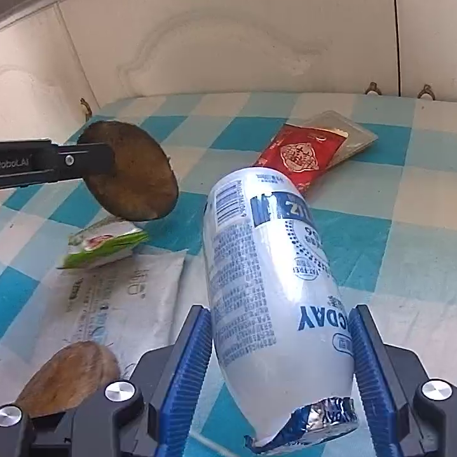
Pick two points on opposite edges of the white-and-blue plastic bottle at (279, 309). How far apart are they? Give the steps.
Real size ≈ 3.8 cm
Opposite edges: (212, 318), (341, 301)
Size in pixels = sqrt((341 - 212)^2 + (318 - 301)^2) = 130 px
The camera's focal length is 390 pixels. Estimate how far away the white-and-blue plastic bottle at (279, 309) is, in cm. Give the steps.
Distance = focal length * real size / size in pixels = 390 * 3.8 / 130 = 11.4 cm
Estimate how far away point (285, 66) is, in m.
0.38
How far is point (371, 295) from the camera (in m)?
0.20
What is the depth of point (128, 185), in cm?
23.1
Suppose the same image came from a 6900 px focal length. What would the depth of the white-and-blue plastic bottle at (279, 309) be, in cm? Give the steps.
Distance = focal length * real size / size in pixels = 6900 * 3.8 / 130 = 201.7 cm
